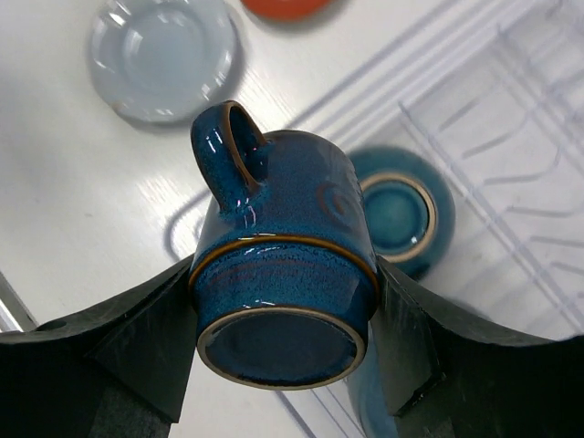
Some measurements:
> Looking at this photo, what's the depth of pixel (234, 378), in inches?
~4.9 in
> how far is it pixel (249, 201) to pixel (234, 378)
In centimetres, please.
~6.2 cm
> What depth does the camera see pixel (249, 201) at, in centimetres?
~11.2 cm
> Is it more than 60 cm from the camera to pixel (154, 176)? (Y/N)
N
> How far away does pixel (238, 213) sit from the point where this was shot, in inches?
~4.3 in
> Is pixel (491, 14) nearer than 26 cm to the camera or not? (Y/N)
N
